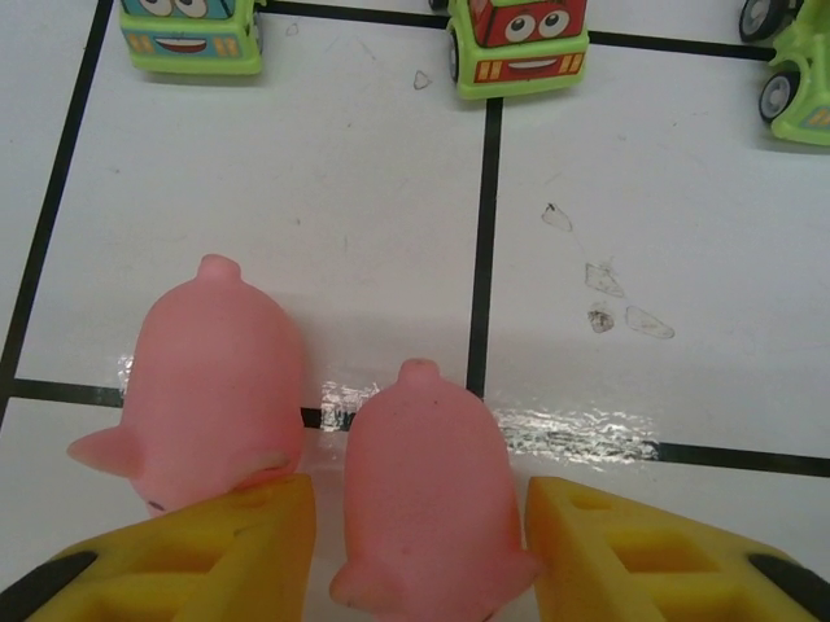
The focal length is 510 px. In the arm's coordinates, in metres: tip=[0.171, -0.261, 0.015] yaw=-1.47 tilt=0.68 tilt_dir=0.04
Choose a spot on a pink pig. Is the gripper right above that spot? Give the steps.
Pink pig: pixel (436, 553)
Going straight down, the gripper lands at: (420, 500)
Error right in the picture ~ 0.002 m
Error up in the picture ~ -0.005 m
Picture right, in the arm's axes = (cos(yaw), sin(yaw)) = (cos(-1.47), sin(-1.47)) = (0.101, -0.995)
Picture up, in the arm's axes = (-sin(yaw), cos(yaw)) = (0.995, 0.101)
Move = error right * picture right + error up * picture up = 0.002 * (0.101, -0.995) + (-0.005) * (0.995, 0.101) = (-0.005, -0.002) m
Goal = tip + move = (0.171, -0.261) + (-0.005, -0.002) = (0.166, -0.263) m
Length of the move = sqrt((-0.005)**2 + (-0.002)**2) = 0.005 m
Lined up (within 0.02 m)? 0.005 < 0.02, so yes
